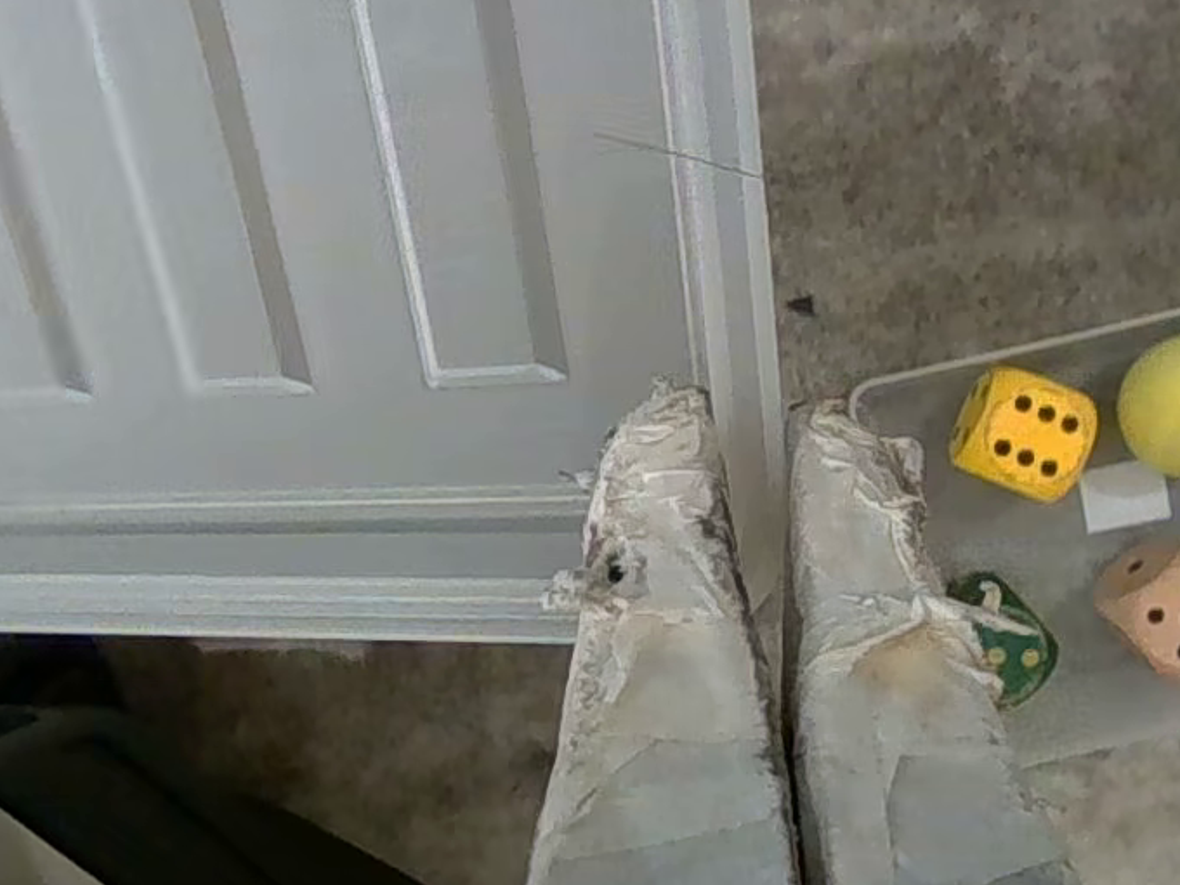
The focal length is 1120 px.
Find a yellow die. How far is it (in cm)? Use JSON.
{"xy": [1022, 438], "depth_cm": 50.1}
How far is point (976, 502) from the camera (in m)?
0.557
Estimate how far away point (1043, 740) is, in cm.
50.0
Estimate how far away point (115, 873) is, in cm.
33.9
